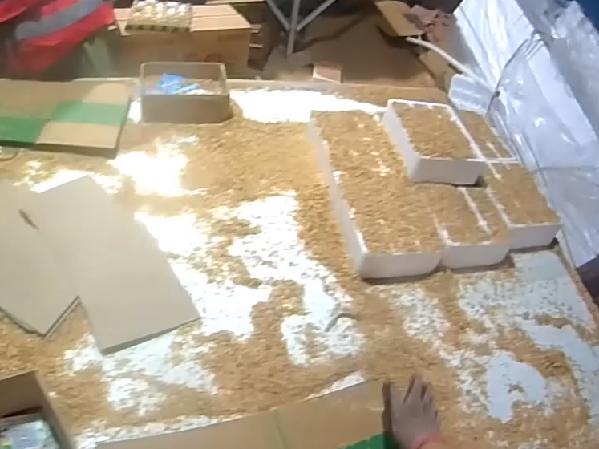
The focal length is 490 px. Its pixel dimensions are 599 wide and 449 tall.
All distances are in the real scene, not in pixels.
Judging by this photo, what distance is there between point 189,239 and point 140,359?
0.276 meters

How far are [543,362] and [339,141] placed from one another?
670 mm

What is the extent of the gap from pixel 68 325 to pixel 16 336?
87 mm

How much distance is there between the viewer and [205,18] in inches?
78.05

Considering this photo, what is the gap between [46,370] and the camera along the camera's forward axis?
652 millimetres

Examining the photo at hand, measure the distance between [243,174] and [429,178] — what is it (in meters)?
0.421

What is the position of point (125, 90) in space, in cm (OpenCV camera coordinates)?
(-45.9, -35.4, 121.7)

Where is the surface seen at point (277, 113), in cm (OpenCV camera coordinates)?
(-5.6, -30.0, 131.5)

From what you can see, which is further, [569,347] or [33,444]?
[569,347]

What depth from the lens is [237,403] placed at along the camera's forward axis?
2.302ft

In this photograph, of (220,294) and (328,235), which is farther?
(328,235)

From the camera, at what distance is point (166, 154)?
42.98 inches

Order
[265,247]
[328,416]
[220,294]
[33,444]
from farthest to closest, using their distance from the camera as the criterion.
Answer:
[265,247]
[220,294]
[328,416]
[33,444]

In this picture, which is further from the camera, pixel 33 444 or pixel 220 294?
pixel 220 294

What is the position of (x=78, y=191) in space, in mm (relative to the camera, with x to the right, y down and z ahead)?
(-452, -61, 939)

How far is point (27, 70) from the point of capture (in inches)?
43.12

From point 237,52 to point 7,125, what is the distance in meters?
1.332

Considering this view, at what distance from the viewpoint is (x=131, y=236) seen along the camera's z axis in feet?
2.910

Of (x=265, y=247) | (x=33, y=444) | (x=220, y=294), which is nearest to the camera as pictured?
(x=33, y=444)

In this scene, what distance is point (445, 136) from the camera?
1.113 m

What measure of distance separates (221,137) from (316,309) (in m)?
0.526

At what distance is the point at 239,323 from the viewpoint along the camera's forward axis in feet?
2.646

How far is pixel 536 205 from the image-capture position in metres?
1.093
